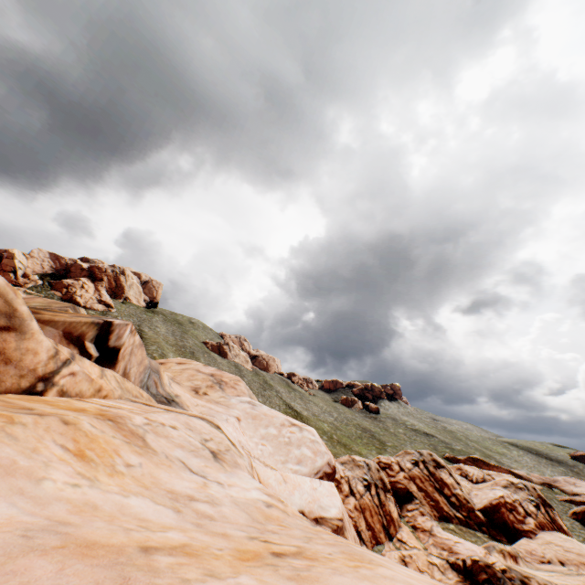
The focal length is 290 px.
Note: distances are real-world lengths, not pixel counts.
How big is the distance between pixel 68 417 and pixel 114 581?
4.40 m

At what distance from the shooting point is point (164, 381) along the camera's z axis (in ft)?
55.9

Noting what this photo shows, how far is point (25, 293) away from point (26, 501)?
283ft

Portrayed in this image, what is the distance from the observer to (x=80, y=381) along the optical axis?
7.73m

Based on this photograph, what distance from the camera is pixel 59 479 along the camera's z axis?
4.04 meters

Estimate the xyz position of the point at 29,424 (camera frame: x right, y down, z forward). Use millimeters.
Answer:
(-4289, 2156, 4773)

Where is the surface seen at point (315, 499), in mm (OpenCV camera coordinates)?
(957, 8505, 12016)

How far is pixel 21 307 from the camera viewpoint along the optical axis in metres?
6.78

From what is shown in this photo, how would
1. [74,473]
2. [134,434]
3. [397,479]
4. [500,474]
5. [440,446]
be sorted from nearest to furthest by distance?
[74,473] → [134,434] → [397,479] → [500,474] → [440,446]

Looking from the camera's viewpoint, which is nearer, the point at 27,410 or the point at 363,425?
the point at 27,410

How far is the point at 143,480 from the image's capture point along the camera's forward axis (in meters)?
4.90

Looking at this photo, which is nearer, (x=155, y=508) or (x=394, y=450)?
(x=155, y=508)

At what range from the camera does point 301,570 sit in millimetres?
3023

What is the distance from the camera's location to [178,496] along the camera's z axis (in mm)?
4777

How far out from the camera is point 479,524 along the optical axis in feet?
136

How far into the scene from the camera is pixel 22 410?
17.0 ft

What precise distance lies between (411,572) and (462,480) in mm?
67798

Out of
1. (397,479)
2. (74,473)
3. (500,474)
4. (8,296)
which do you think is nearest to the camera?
(74,473)

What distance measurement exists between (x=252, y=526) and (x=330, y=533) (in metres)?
1.47

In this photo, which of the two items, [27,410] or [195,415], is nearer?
[27,410]

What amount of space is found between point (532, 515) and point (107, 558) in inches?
2479

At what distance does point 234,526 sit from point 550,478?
9552 centimetres

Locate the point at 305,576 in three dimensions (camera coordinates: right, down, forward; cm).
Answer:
(13, 280, 288)
